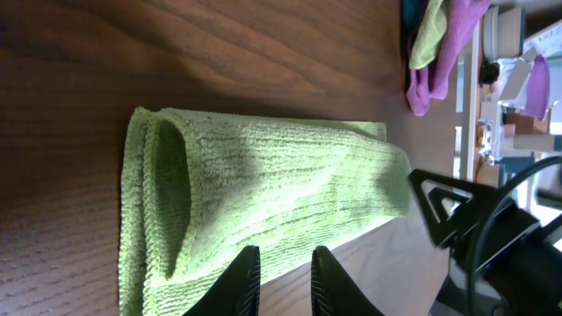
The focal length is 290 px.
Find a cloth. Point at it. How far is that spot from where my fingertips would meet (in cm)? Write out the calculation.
Where the fingertips would meet: at (280, 259), depth ~ 9.5 cm
Cloth: at (434, 23), depth ~ 35.2 cm
Ahead = object depth - fingertip depth = 35.2 - 9.5 = 25.7 cm
Right of the fingertips ~ 18.9 cm
Down from the fingertips ~ -20.2 cm
Straight-line distance = sqrt(ahead**2 + right**2 + down**2) = sqrt(25.7**2 + 18.9**2 + (-20.2)**2) = 37.8 cm
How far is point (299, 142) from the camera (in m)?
0.170
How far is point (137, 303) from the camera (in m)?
0.131
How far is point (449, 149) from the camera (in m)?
0.696
